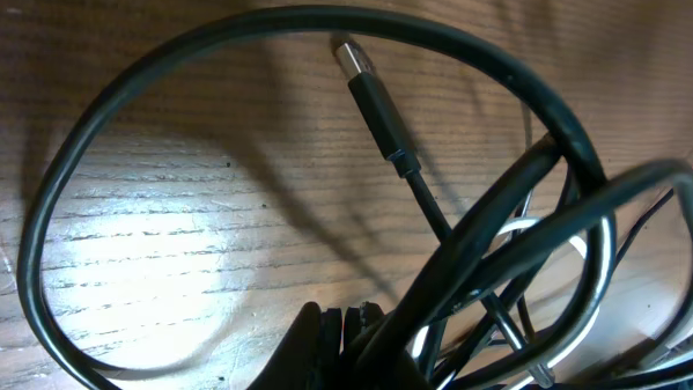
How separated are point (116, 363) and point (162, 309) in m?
0.02

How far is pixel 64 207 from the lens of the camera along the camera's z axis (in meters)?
0.10

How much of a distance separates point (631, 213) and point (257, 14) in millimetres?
325

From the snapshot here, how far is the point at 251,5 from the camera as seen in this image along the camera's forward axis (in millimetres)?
104

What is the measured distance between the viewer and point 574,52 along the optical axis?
184 mm

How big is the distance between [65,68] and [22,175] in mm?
29

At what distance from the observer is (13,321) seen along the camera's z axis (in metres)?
0.10

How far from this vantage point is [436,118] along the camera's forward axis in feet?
0.51

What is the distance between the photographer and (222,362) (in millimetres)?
149

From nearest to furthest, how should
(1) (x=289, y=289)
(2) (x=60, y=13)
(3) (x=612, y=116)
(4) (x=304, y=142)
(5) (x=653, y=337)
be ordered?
(2) (x=60, y=13)
(4) (x=304, y=142)
(1) (x=289, y=289)
(3) (x=612, y=116)
(5) (x=653, y=337)

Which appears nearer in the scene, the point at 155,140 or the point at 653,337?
the point at 155,140

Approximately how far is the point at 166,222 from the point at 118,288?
2.6 cm

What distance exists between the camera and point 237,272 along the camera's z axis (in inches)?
5.34

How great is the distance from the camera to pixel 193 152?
11.1cm

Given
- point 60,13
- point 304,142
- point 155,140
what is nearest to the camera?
point 60,13

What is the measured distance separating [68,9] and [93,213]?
0.171 ft

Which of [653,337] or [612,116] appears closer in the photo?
[612,116]

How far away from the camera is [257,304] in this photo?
14.6 centimetres

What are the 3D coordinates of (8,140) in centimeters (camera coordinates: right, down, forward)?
(-8.1, -1.3, 8.9)

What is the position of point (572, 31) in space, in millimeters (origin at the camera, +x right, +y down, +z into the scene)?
(107, -77, 177)

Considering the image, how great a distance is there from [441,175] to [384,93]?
55 mm

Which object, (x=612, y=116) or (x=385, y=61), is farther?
(x=612, y=116)

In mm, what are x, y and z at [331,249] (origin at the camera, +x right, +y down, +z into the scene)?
(-6, 22, 154)
